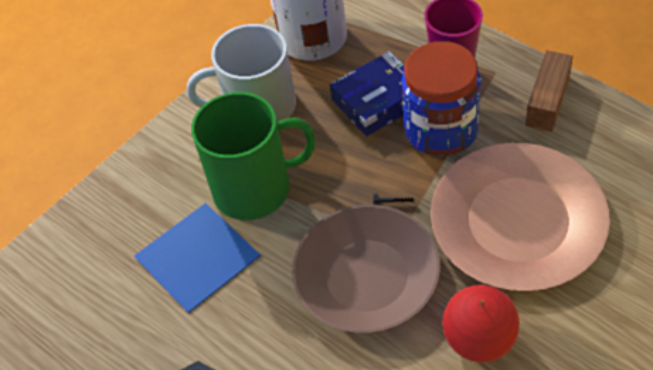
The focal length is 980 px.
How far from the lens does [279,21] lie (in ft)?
3.79

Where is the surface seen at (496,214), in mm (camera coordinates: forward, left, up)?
(1032, -181, -32)

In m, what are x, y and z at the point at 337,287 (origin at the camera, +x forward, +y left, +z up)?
(1.000, -0.012, -0.104)

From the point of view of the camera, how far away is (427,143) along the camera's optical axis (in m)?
1.07

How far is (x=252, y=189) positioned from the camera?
3.350 feet

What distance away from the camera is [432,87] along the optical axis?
1011 mm

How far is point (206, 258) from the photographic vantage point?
1.04 meters

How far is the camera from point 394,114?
111.7 centimetres

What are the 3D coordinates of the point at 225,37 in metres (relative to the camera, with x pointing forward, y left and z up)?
(1.110, 0.113, 0.166)

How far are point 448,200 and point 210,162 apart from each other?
9.98 inches

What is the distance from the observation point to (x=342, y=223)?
3.382 ft

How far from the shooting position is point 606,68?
210.3 centimetres

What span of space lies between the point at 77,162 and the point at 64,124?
4.56 inches

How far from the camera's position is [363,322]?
3.156ft

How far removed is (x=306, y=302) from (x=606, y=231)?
0.32 metres

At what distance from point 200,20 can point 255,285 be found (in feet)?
4.59
